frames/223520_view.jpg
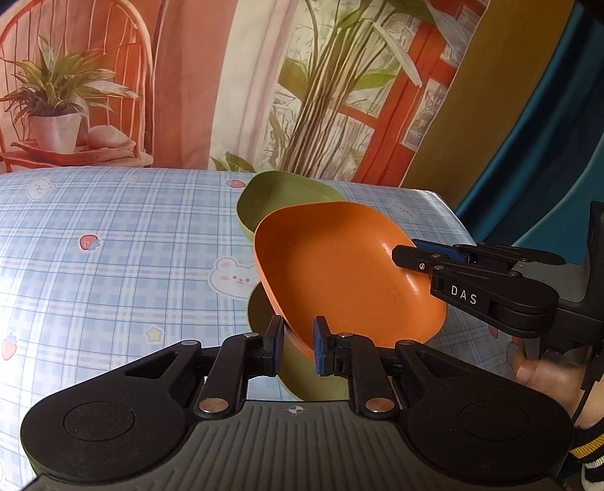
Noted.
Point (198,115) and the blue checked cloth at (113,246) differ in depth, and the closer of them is the blue checked cloth at (113,246).
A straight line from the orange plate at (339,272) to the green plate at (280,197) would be 7.4 inches long.
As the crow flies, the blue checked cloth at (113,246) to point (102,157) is 10.7 inches.
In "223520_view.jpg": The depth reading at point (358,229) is 9.1 inches.
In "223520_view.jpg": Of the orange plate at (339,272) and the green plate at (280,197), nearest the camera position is the orange plate.
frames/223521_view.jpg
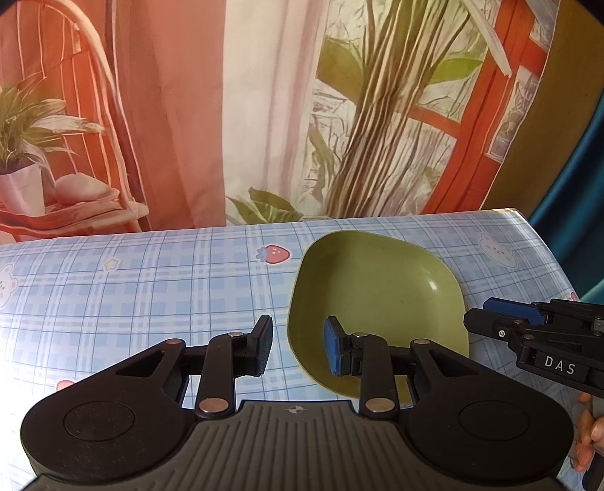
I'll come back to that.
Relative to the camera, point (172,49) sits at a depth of 7.2 inches.
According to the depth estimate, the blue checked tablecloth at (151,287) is 8.2 inches from the camera.
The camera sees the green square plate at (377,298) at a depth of 8.7 inches.
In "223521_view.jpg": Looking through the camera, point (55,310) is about 6.9 inches away.
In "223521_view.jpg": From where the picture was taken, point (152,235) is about 10.1 inches away.
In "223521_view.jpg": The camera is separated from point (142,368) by 2.9 inches.
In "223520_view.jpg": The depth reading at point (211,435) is 1.9 inches.
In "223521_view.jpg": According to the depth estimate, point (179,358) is 3.1 inches from the camera.
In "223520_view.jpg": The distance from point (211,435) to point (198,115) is 17.9 inches.
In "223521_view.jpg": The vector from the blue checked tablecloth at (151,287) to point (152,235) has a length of 2.8 inches.
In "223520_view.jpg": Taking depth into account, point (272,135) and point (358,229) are 11.5 inches apart.
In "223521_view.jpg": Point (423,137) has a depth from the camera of 11.1 inches.
